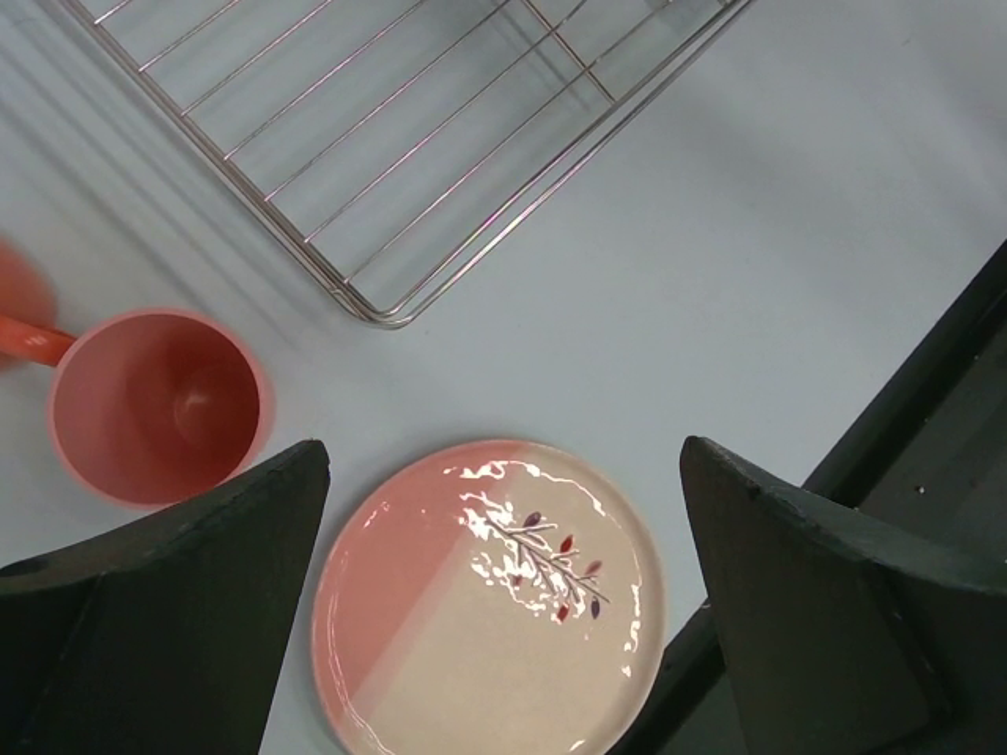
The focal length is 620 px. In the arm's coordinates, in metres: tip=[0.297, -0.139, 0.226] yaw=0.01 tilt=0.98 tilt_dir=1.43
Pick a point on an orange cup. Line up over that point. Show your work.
Orange cup: pixel (159, 397)
Going straight down, the gripper lands at: (429, 442)
Offset right in the picture ≈ -0.138 m
Offset up in the picture ≈ 0.024 m
Picture right, in the arm's axes = (cos(yaw), sin(yaw)) = (cos(0.01), sin(0.01)) = (1.000, 0.010)
Picture up, in the arm's axes = (-sin(yaw), cos(yaw)) = (-0.010, 1.000)
Move = offset right × picture right + offset up × picture up = -0.138 × (1.000, 0.010) + 0.024 × (-0.010, 1.000) = (-0.138, 0.023) m
New position = tip + move = (0.297, -0.139) + (-0.138, 0.023) = (0.159, -0.116) m
Distance to move = √((-0.138)² + 0.023²) = 0.140 m
Lined up already (within 0.02 m)? 0.140 ≥ 0.02, so no
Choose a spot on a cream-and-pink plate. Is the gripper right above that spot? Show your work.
Cream-and-pink plate: pixel (491, 609)
Going straight down, the gripper lands at: (429, 442)
Offset right in the picture ≈ 0.036 m
Offset up in the picture ≈ -0.097 m
Picture right, in the arm's axes = (cos(yaw), sin(yaw)) = (cos(0.01), sin(0.01)) = (1.000, 0.010)
Picture up, in the arm's axes = (-sin(yaw), cos(yaw)) = (-0.010, 1.000)
Move = offset right × picture right + offset up × picture up = 0.036 × (1.000, 0.010) + (-0.097) × (-0.010, 1.000) = (0.037, -0.097) m
New position = tip + move = (0.297, -0.139) + (0.037, -0.097) = (0.334, -0.236) m
Distance to move = √(0.037² + (-0.097)²) = 0.104 m
Lined up (within 0.02 m)? 0.104 ≥ 0.02, so no
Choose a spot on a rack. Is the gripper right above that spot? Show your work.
Rack: pixel (372, 126)
Going straight down, the gripper lands at: (429, 442)
Offset right in the picture ≈ -0.034 m
Offset up in the picture ≈ 0.184 m
Picture right, in the arm's axes = (cos(yaw), sin(yaw)) = (cos(0.01), sin(0.01)) = (1.000, 0.010)
Picture up, in the arm's axes = (-sin(yaw), cos(yaw)) = (-0.010, 1.000)
Move = offset right × picture right + offset up × picture up = -0.034 × (1.000, 0.010) + 0.184 × (-0.010, 1.000) = (-0.036, 0.184) m
New position = tip + move = (0.297, -0.139) + (-0.036, 0.184) = (0.261, 0.045) m
Distance to move = √((-0.036)² + 0.184²) = 0.187 m
Lined up (within 0.02 m)? 0.187 ≥ 0.02, so no
